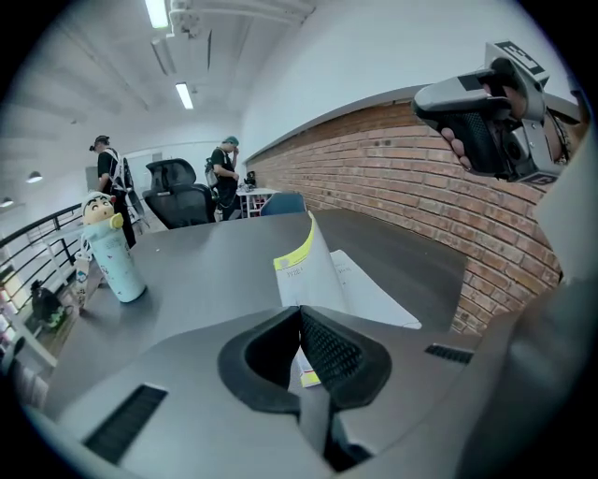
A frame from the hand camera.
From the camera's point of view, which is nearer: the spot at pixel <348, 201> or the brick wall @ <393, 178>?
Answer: the brick wall @ <393, 178>
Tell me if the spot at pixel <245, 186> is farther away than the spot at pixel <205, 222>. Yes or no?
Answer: yes
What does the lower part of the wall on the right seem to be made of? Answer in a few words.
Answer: Reddish-brown bricks
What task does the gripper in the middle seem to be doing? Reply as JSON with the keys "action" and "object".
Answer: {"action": "gripping and lifting or turning", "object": "paper page or cover"}
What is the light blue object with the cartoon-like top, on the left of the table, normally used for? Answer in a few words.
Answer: Probably holding drinks
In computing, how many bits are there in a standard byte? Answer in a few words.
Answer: Eight bits
